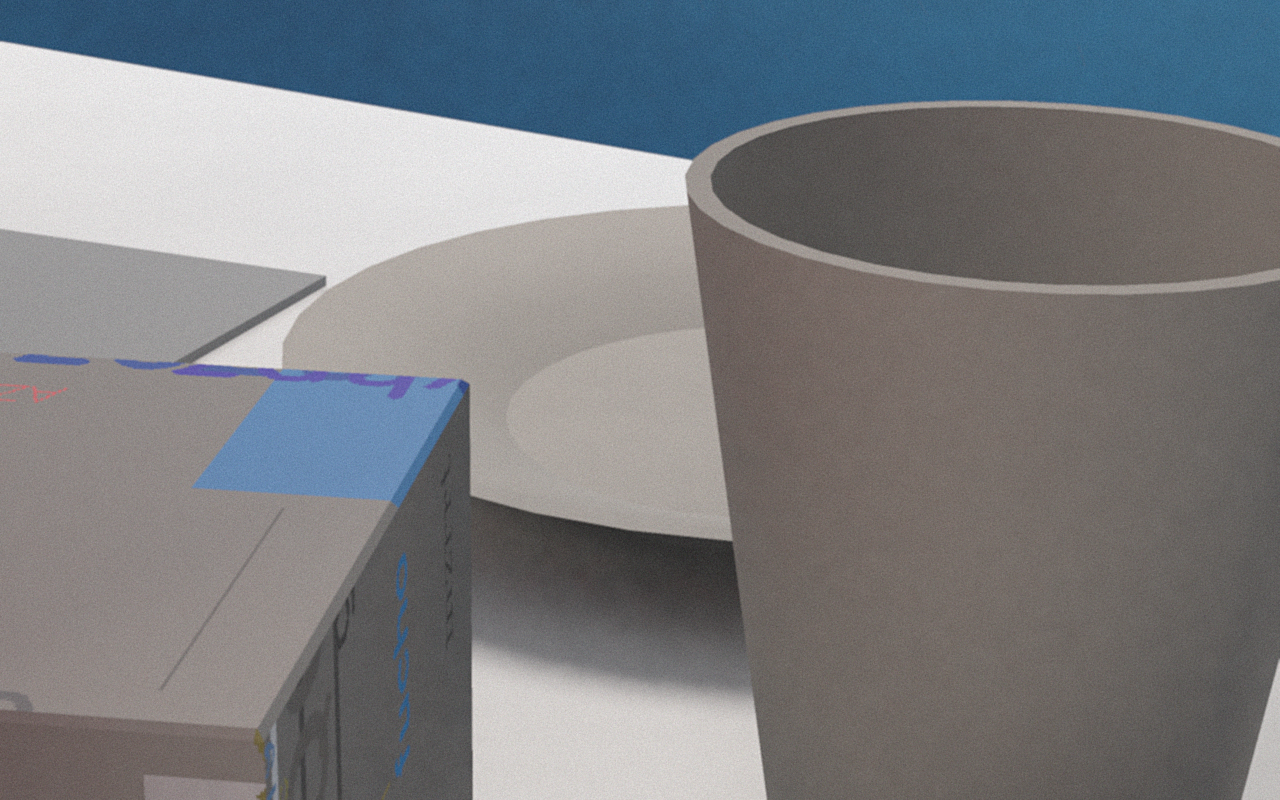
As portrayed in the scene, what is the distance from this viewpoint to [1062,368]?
0.964 ft

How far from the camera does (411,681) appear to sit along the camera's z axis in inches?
11.99

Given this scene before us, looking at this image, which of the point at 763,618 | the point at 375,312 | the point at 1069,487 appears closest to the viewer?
the point at 1069,487

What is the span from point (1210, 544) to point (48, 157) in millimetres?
402

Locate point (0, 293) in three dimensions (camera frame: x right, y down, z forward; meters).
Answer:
(-0.124, -0.021, 0.549)

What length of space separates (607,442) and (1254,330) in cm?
18.9

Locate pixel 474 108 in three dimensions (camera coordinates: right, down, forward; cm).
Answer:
(-5.5, -9.7, 94.3)

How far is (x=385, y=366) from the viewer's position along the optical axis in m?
0.48

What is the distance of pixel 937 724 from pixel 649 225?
24.6 cm

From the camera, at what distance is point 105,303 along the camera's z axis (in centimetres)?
54.4

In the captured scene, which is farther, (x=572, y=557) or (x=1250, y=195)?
(x=572, y=557)

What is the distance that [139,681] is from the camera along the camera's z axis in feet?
0.82

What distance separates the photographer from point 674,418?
0.48 metres

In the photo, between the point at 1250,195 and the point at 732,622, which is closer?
the point at 1250,195

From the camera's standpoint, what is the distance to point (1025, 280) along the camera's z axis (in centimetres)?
36.8

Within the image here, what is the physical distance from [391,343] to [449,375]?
1.2 cm

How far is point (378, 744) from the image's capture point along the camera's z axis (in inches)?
11.40

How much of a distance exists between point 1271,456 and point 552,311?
23.1 cm

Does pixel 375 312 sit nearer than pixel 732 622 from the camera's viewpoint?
No

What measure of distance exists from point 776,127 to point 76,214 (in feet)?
0.95

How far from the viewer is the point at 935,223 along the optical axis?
36.6 cm

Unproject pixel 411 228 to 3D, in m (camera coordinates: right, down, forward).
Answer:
(-0.049, -0.036, 0.601)

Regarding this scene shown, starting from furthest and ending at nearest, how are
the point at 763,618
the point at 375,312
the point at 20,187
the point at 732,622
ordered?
the point at 20,187 > the point at 375,312 > the point at 732,622 > the point at 763,618
